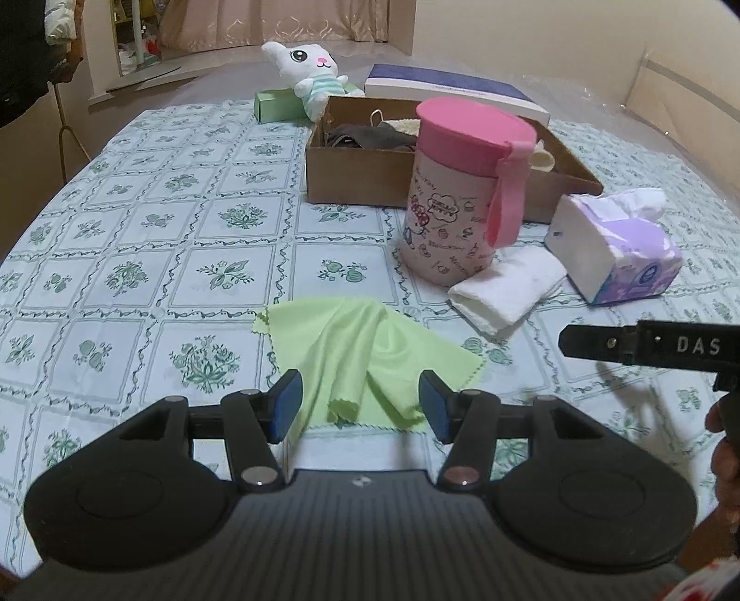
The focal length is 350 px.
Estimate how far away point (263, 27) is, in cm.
151.8
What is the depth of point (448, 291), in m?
0.280
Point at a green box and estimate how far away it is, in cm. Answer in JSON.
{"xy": [273, 105], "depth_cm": 51.8}
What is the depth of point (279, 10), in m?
1.459
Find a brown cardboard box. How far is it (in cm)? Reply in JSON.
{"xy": [340, 176], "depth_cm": 32.6}
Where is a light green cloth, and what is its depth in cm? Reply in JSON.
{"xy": [360, 355], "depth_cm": 21.1}
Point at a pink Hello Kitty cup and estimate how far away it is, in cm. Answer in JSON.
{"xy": [474, 151], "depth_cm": 19.8}
